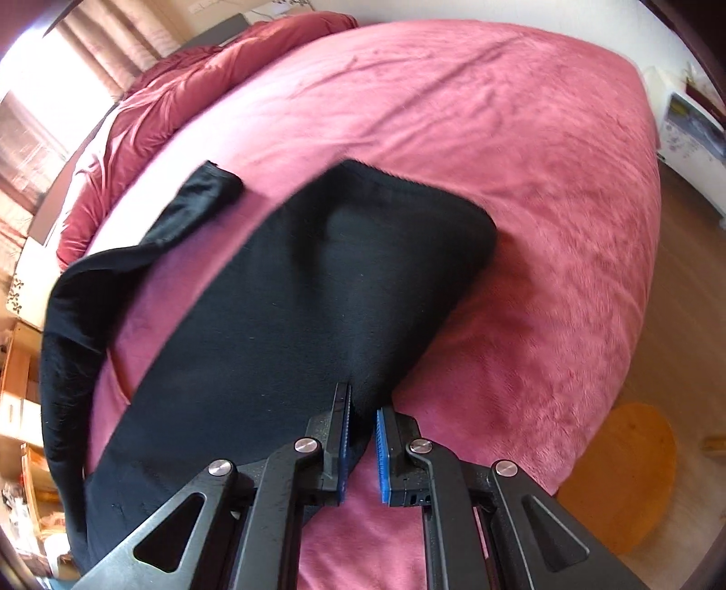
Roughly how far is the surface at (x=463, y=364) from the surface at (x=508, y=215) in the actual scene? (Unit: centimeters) The distance is about 9.3 cm.
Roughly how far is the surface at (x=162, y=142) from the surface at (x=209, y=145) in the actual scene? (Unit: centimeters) The distance is about 59.3 cm.
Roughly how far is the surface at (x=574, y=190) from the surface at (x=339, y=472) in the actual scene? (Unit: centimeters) The distance is about 20.2 cm.
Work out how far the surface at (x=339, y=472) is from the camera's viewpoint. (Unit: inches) About 2.8 in.
